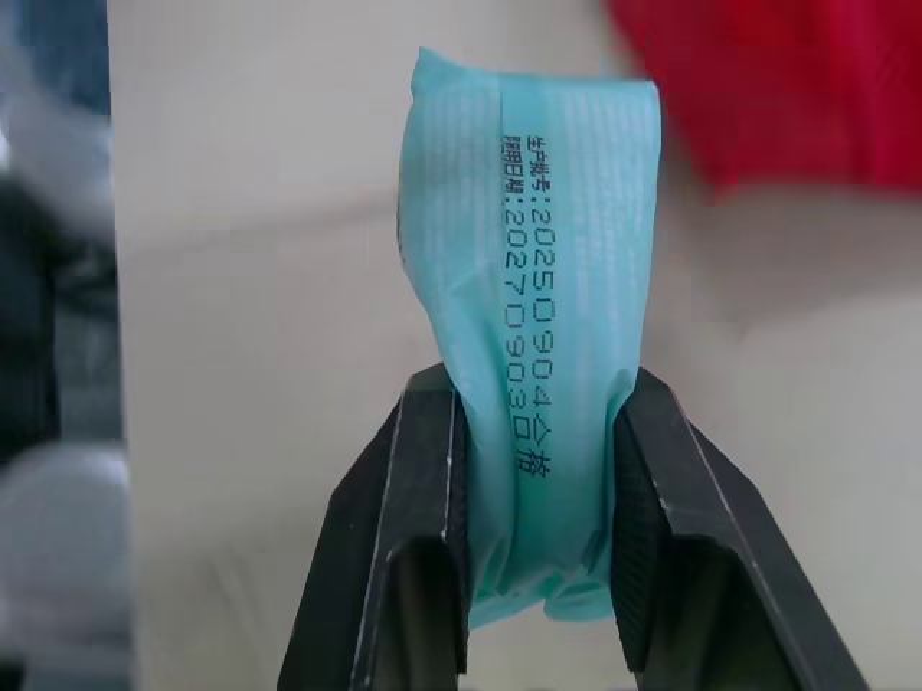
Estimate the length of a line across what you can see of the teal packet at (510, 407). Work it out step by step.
Actual size ≈ 7.9 cm
Edge pixels: (495, 619), (536, 77)
Size in pixels = √((536 − 495)² + (619 − 77)²) = 544 px
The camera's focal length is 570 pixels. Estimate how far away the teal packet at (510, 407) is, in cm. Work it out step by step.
Distance = focal length × actual size / size in pixels = 570 × 7.9 / 544 = 8.3 cm
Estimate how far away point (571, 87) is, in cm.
8.2
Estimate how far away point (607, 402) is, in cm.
7.1
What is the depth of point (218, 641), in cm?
12.5
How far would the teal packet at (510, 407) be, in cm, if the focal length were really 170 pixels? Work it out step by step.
Distance = focal length × actual size / size in pixels = 170 × 7.9 / 544 = 2.5 cm
